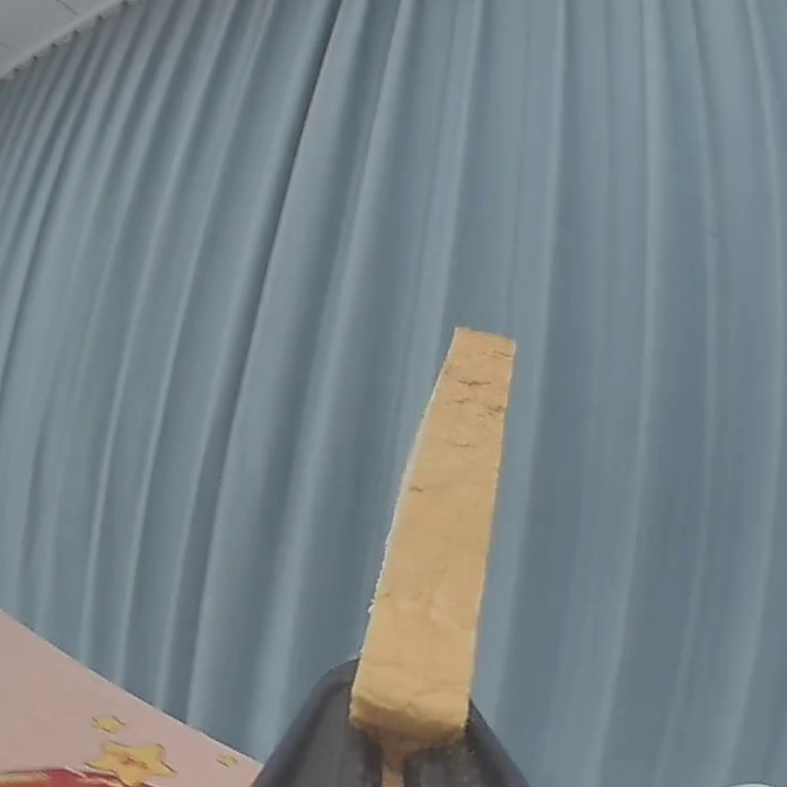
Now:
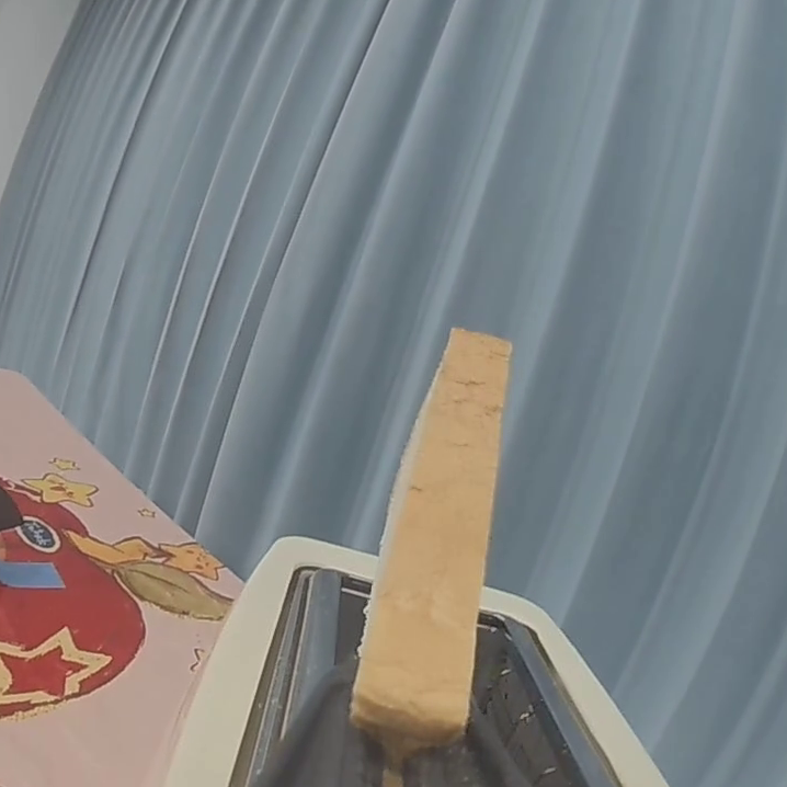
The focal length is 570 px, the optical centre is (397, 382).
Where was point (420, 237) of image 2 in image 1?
[377, 383]
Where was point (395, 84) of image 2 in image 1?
[320, 228]
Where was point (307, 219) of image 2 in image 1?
[252, 377]
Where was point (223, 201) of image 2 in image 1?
[145, 360]
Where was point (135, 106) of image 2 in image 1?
[22, 258]
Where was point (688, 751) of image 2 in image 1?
out of view
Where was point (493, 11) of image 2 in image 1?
[409, 147]
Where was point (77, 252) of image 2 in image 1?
out of view
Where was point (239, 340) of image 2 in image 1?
[197, 510]
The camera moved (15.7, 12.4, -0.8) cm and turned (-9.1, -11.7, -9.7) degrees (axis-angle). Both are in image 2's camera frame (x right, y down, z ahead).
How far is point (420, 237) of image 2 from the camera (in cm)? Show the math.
Match in image 1: (377, 383)
Lens distortion: small
Corrected for the turn = (377, 383) rotated by (9.1, 11.7, 9.7) degrees = (502, 298)
Parallax in x = 502 - 420 = 82 px
Pixels from centre = 502 - 397 = 105 px
Depth = (focal length * move right - pixels from centre * move ahead) / parallax = (570 * 15.7 - 105 * (-0.8)) / 82 = (8949 - (-84)) / 82 = 9033 / 82 = 110.2 cm
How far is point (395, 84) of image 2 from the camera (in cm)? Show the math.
Match in image 1: (320, 228)
Lens distortion: too large to triangulate
Depth by eye ≈ 117.7 cm
